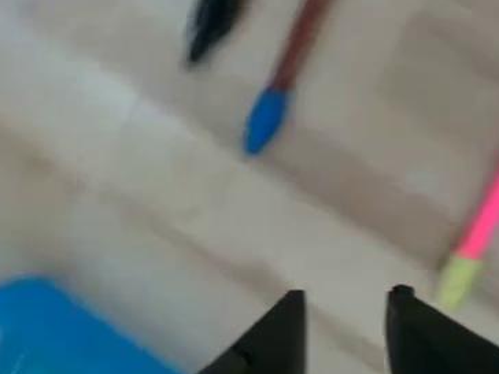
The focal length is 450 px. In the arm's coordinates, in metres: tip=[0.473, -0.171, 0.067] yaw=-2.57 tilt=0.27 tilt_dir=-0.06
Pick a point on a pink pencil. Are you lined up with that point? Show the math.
Pink pencil: pixel (462, 269)
Spot straight below the gripper: (366, 238)
Offset right in the picture ≈ 0.038 m
Offset up in the picture ≈ -0.010 m
Picture right, in the arm's axes = (cos(yaw), sin(yaw)) = (cos(-2.57), sin(-2.57)) = (-0.841, -0.541)
Picture up, in the arm's axes = (-sin(yaw), cos(yaw)) = (0.541, -0.841)
Move = offset right × picture right + offset up × picture up = 0.038 × (-0.841, -0.541) + (-0.010) × (0.541, -0.841) = (-0.037, -0.012) m
Goal = tip + move = (0.473, -0.171) + (-0.037, -0.012) = (0.436, -0.183) m
Distance to move = √((-0.037)² + (-0.012)²) = 0.039 m
Lined up (within 0.02 m)? 0.039 ≥ 0.02, so no
